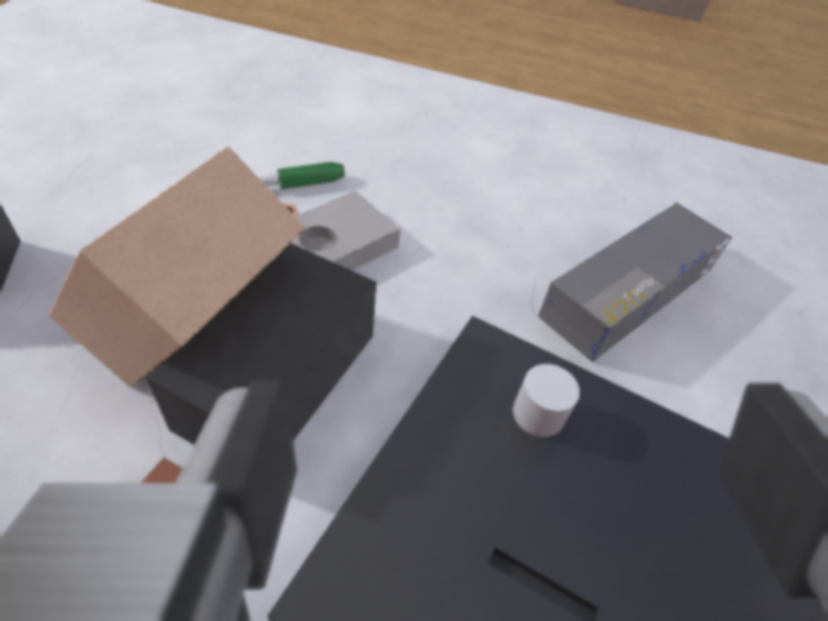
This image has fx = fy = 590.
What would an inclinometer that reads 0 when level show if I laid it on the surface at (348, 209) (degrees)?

0

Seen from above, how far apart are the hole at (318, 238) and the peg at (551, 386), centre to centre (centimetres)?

14.6

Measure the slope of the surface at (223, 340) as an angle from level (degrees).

0

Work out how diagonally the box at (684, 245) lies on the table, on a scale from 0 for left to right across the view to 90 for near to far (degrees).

40

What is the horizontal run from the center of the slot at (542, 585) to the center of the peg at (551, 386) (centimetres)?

7.3

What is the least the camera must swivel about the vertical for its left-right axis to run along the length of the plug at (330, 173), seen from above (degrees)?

21

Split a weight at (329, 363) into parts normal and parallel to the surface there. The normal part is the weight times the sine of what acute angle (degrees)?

0

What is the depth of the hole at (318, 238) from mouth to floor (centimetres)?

0.8

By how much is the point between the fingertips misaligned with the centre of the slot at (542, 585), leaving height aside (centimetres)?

4.6

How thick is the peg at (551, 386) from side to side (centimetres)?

2.3

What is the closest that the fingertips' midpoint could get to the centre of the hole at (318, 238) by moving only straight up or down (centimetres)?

19.4

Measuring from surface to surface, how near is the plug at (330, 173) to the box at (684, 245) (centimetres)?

15.1

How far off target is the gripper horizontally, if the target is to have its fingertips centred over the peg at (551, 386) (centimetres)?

10.2

